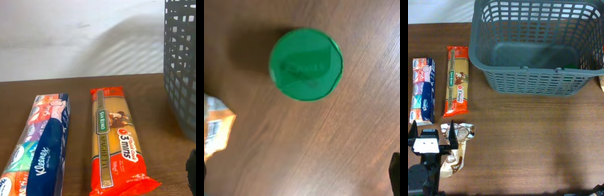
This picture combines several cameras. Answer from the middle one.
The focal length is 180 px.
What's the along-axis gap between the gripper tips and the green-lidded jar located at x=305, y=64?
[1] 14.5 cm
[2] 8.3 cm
[2] 8.3 cm
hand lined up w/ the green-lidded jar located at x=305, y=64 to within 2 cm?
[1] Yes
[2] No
[2] No
